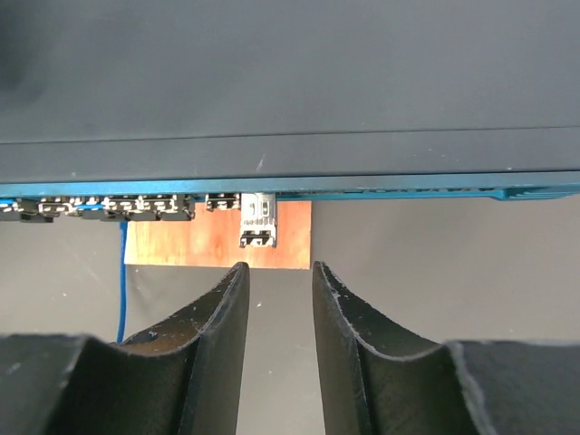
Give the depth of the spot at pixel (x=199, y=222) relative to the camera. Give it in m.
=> 0.430
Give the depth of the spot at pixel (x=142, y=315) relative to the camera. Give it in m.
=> 0.425
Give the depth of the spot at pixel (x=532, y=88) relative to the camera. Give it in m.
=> 0.129
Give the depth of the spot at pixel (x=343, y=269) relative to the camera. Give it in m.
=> 0.426
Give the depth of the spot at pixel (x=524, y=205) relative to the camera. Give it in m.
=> 0.431
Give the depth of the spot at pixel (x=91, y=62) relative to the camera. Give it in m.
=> 0.140
